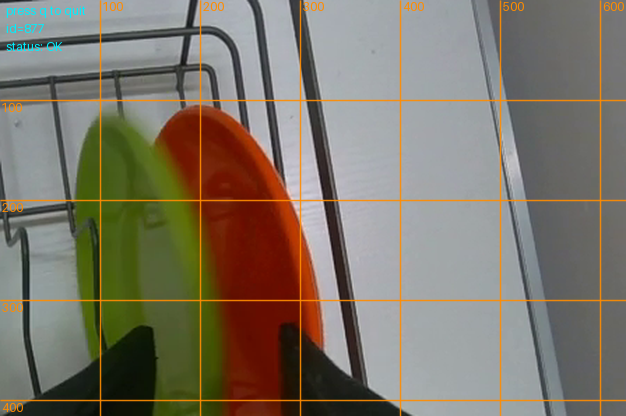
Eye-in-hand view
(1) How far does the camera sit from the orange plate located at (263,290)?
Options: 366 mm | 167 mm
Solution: 167 mm
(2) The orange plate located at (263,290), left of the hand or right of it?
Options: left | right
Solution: right
